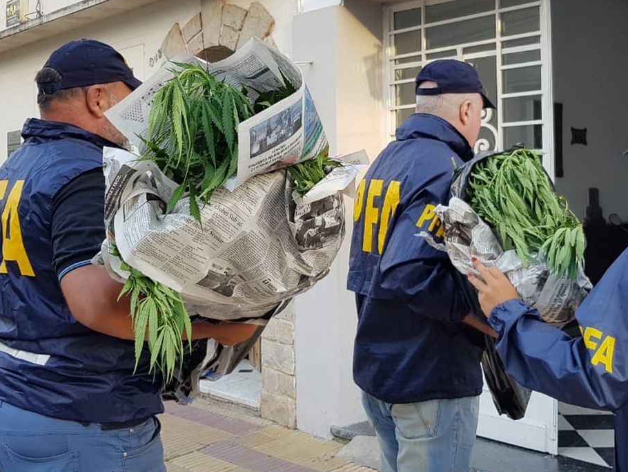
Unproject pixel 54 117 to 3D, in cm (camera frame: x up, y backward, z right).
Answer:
(33, -220, -72)

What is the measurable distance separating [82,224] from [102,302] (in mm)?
208

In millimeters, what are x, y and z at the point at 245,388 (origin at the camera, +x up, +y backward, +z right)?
(-1269, -6654, -569)

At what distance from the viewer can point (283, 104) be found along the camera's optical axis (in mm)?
1660

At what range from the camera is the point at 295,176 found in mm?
1810

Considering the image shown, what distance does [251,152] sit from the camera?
1632mm

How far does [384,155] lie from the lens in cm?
281

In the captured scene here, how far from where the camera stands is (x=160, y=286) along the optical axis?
171 cm

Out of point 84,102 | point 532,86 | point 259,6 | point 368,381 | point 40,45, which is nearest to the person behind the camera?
point 84,102

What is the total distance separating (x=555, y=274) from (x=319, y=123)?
69 cm

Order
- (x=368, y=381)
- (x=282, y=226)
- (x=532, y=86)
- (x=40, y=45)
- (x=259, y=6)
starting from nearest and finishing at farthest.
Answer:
(x=282, y=226) < (x=368, y=381) < (x=532, y=86) < (x=259, y=6) < (x=40, y=45)

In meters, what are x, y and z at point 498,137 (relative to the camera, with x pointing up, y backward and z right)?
(0.61, -4.80, 1.16)

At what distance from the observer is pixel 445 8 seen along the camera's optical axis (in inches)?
198

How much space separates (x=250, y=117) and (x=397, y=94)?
12.7ft

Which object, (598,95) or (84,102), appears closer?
(84,102)

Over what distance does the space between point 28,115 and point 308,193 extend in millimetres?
7764

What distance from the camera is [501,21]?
15.5 feet

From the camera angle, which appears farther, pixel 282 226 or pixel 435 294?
pixel 435 294

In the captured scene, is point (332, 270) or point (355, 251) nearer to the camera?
point (355, 251)

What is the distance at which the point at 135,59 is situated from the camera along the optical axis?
7.08m

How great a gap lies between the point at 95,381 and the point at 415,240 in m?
0.98

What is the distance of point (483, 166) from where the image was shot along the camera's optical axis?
2.18 m

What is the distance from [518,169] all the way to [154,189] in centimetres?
99
